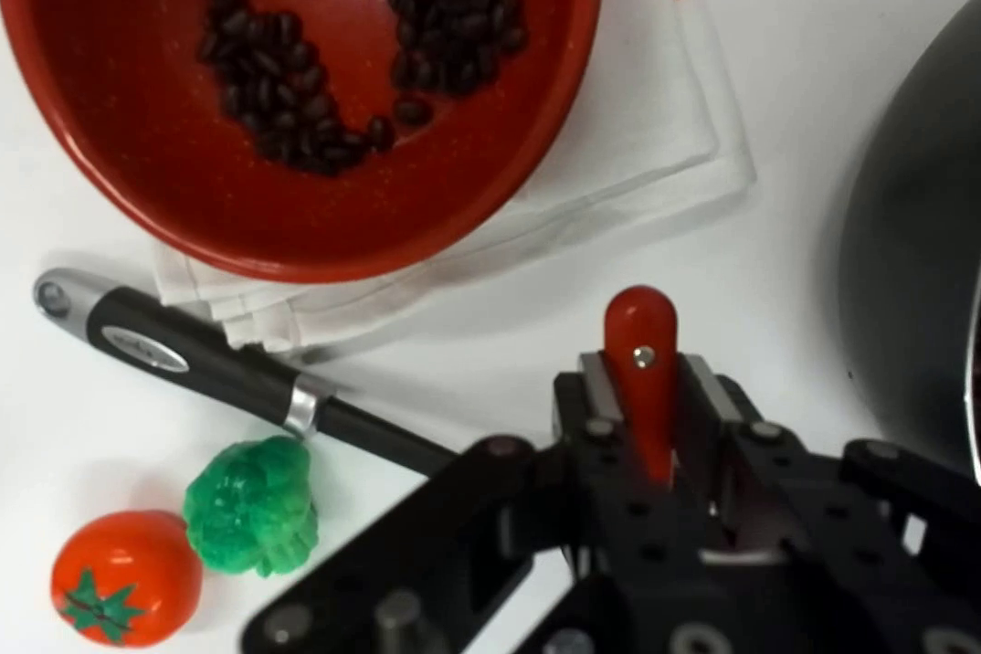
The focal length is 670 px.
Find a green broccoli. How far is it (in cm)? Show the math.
Pixel: (251, 508)
Endpoints: (183, 516), (314, 501)
Apparent size = √((314 − 183)² + (516 − 501)²) = 132 px
Actual size ≈ 5.0 cm
Distance = focal length × actual size / apparent size = 670 × 5.0 / 132 = 25.4 cm
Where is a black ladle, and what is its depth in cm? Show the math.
Pixel: (195, 344)
Endpoints: (228, 405), (253, 351)
Apparent size = √((253 − 228)² + (405 − 351)²) = 60 px
Actual size ≈ 2.3 cm
Distance = focal length × actual size / apparent size = 670 × 2.3 / 60 = 25.7 cm
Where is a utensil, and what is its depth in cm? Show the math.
Pixel: (641, 330)
Endpoints: (614, 384), (676, 386)
Apparent size = √((676 − 614)² + (386 − 384)²) = 62 px
Actual size ≈ 1.5 cm
Distance = focal length × actual size / apparent size = 670 × 1.5 / 62 = 16.2 cm
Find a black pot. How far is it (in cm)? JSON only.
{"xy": [913, 234], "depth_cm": 17.4}
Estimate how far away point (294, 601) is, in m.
0.09
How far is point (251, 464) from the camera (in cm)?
26.6
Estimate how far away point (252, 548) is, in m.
0.26
